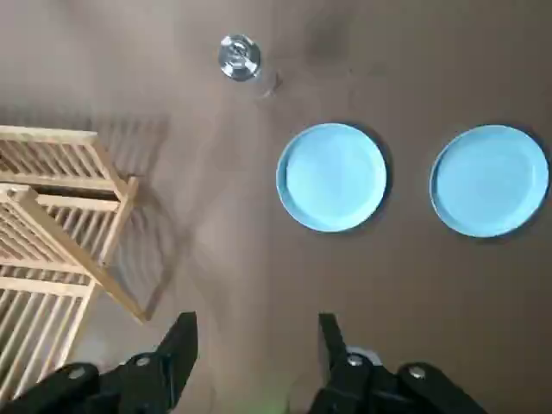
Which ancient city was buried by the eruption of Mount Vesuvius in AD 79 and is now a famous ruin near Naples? Pompeii
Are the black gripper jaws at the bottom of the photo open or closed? The gripper is open.
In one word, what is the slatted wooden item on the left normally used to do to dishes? Dry
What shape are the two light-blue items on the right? Round and flat
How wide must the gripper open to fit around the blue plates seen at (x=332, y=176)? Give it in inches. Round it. 8 inches
